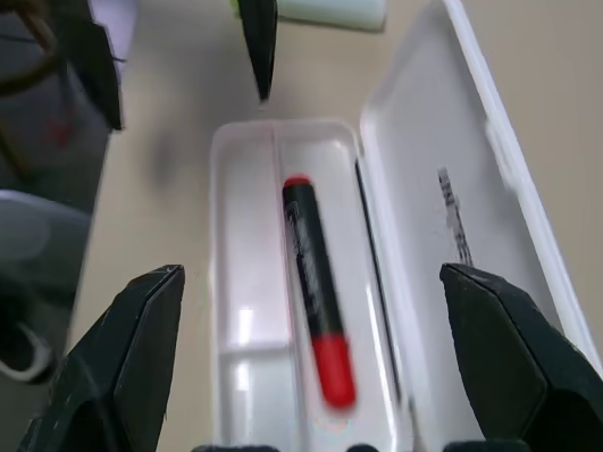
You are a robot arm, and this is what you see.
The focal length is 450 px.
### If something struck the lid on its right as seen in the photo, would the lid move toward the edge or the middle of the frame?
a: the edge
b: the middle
b: the middle

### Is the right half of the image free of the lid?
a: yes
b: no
b: no

